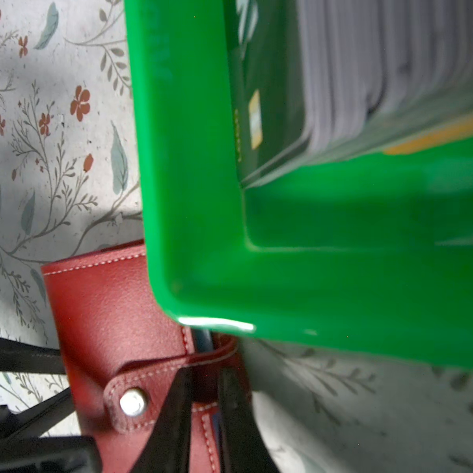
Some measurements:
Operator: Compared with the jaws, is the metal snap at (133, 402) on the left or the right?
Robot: left
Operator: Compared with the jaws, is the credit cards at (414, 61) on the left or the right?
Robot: right
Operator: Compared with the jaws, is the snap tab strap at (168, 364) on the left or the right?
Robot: left
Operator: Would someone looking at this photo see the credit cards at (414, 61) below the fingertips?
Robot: no
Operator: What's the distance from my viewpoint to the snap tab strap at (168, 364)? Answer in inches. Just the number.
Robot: 3.7
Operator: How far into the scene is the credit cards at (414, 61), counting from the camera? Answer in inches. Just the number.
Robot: 1.2
